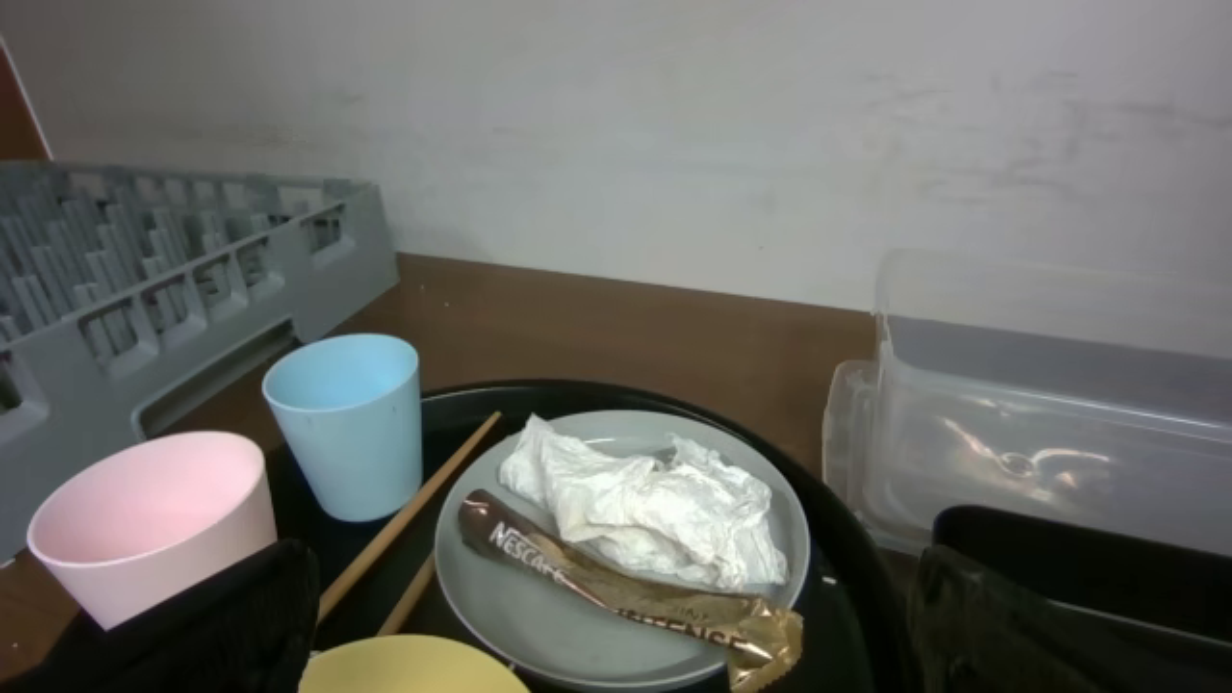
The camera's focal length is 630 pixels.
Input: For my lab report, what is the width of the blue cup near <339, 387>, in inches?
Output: 2.6
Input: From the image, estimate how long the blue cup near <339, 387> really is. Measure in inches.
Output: 4.0
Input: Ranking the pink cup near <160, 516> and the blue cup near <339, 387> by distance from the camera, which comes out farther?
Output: blue cup
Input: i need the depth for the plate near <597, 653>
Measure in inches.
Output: 10.8
